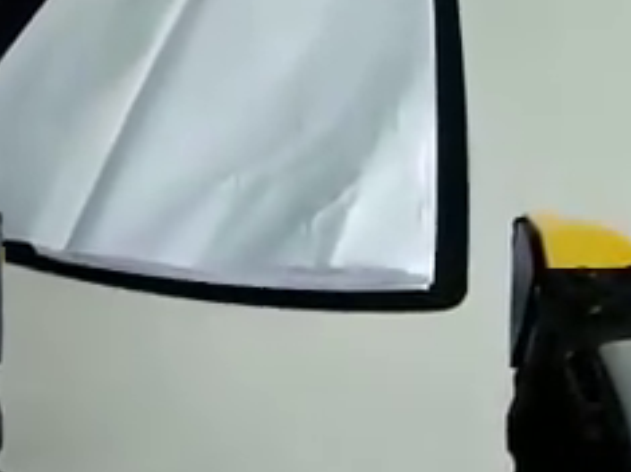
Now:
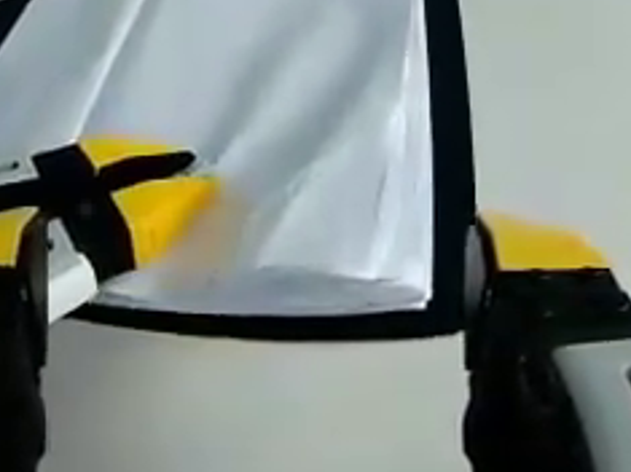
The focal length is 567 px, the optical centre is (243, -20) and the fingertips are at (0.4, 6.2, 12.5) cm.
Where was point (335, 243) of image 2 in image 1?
[353, 235]
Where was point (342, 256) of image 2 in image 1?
[358, 245]
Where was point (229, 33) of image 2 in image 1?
[259, 56]
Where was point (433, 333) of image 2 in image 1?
[434, 308]
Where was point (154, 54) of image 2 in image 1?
[190, 64]
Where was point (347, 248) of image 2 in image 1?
[363, 239]
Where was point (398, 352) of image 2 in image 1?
[402, 322]
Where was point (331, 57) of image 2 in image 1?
[352, 89]
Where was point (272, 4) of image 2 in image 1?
[298, 37]
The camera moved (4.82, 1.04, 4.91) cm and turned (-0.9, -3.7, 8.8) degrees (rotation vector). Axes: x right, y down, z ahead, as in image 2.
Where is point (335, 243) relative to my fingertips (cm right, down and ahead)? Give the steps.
In image 1: (353, 235)
Lens distortion: too large to triangulate
Estimated depth ≈ 17.1 cm
Right of the camera ≈ 3.0 cm
Down from the camera ≈ 8.7 cm
Offset = (right, down, depth) - fingertips = (3.0, 8.7, 17.1) - (0.4, 6.2, 12.5) = (2.6, 2.5, 4.6) cm
Between the fingers? no
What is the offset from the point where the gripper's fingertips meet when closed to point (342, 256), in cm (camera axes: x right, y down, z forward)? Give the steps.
In image 1: (358, 245)
Lens distortion: too large to triangulate
Estimated depth ≈ 16.6 cm
Right of the camera ≈ 3.2 cm
Down from the camera ≈ 8.9 cm
Offset = (right, down, depth) - fingertips = (3.2, 8.9, 16.6) - (0.4, 6.2, 12.5) = (2.8, 2.7, 4.1) cm
Between the fingers? no
